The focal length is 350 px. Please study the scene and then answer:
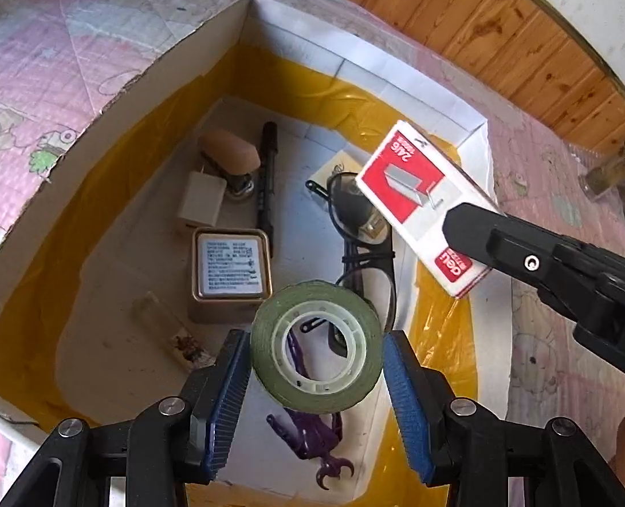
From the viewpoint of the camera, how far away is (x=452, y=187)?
12.9 centimetres

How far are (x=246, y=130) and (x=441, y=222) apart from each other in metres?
0.23

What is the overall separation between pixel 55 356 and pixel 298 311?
16.0cm

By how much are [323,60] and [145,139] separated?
0.16 meters

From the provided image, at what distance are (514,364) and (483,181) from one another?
0.675 feet

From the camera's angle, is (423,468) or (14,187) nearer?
(423,468)

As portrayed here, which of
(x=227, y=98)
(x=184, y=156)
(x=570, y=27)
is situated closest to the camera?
(x=184, y=156)

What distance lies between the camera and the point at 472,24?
508mm

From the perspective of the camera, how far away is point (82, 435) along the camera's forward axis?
62 millimetres

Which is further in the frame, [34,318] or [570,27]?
[570,27]

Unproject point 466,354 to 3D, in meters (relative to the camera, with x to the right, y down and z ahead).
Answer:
(0.090, 0.059, 0.187)

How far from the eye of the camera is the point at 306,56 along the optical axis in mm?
256

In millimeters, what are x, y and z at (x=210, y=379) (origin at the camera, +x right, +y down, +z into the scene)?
(-28, 35, 91)

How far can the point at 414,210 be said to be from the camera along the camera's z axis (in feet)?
0.46

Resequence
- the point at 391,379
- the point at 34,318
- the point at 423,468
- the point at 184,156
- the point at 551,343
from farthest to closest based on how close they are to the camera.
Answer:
the point at 551,343 > the point at 184,156 > the point at 34,318 > the point at 391,379 > the point at 423,468

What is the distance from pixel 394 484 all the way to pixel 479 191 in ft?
0.58

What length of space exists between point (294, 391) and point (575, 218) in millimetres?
647

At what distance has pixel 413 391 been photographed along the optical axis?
8.5 cm

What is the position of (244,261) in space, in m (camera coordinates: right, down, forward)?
(-0.039, 0.005, 0.203)

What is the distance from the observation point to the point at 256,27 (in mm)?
240

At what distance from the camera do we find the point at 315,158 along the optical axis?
12.66 inches

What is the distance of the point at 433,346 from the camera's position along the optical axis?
8.65 inches

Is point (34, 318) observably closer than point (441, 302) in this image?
Yes
